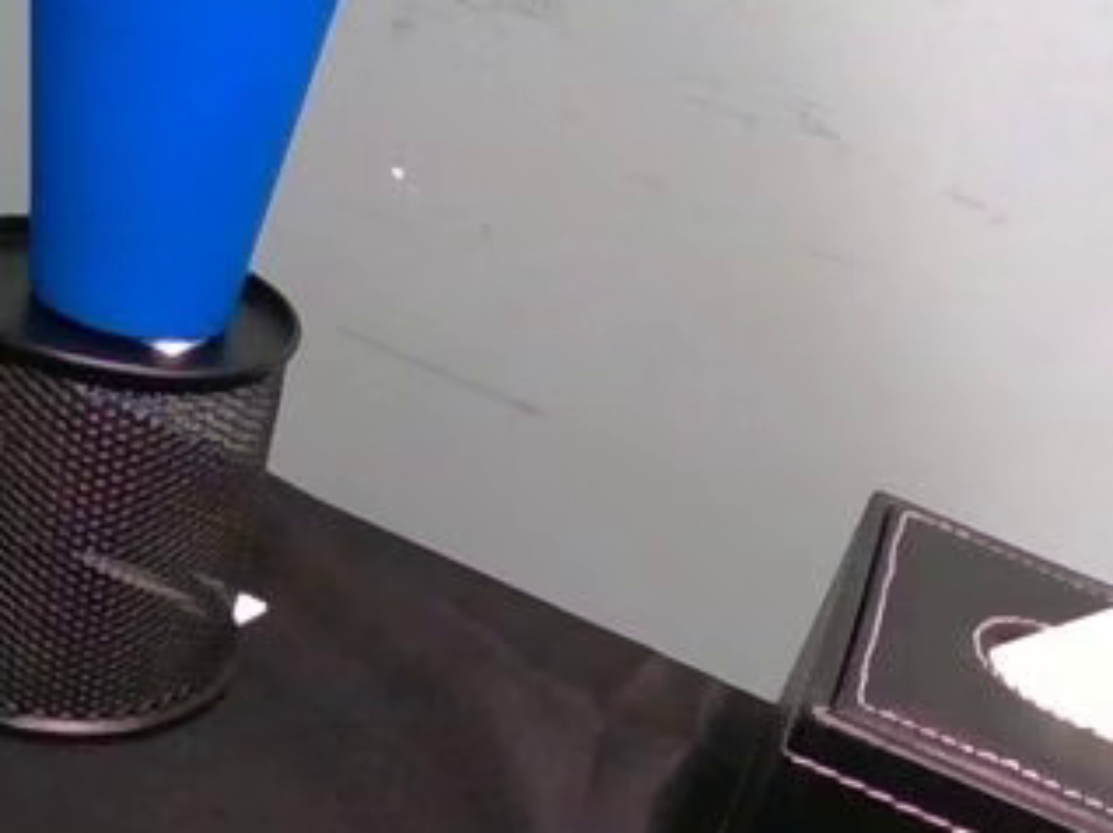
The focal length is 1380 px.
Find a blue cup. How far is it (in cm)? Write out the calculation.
Pixel: (183, 19)
Opposite edges: (32, 84), (282, 163)
Size in pixels = sqrt((282 - 32)^2 + (163 - 84)^2) = 262 px
Real size ≈ 5.1 cm
Distance = focal length * real size / size in pixels = 1380 * 5.1 / 262 = 26.9 cm
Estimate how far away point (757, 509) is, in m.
0.70
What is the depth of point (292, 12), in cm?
26.8
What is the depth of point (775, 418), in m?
0.68
